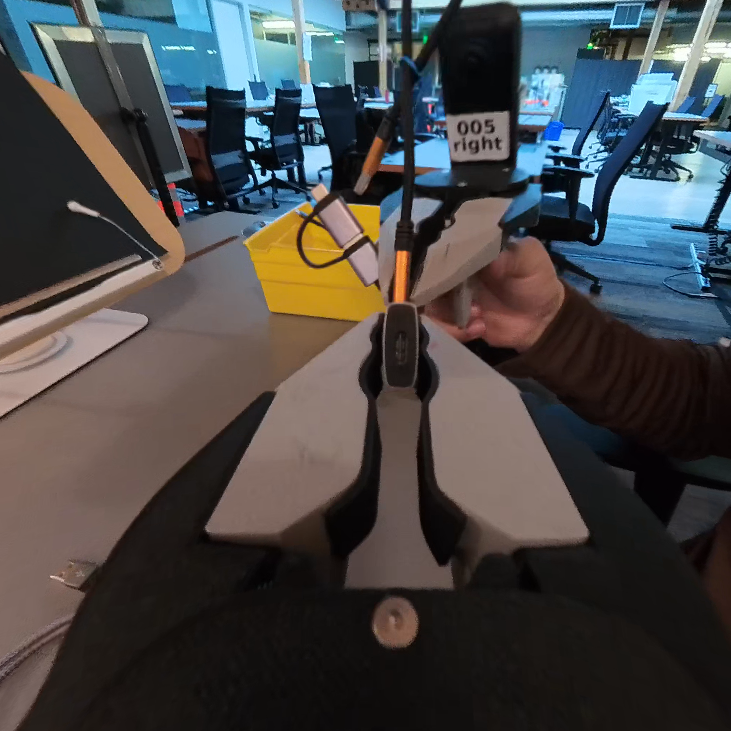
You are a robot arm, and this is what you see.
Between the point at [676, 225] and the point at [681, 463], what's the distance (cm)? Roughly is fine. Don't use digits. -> Three hundred ninety-six centimetres.
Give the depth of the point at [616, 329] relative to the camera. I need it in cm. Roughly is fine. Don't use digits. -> Thirty-two centimetres.
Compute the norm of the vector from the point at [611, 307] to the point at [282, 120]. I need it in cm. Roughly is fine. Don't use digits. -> Three hundred twenty-eight centimetres.
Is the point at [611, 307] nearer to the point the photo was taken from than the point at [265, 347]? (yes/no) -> No.
